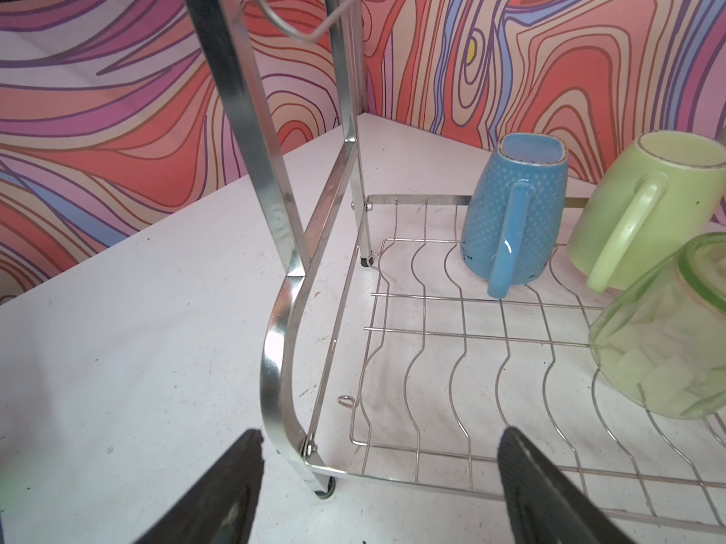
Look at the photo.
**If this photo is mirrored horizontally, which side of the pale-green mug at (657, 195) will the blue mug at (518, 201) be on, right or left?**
right

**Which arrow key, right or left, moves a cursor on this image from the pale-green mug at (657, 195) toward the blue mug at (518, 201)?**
left

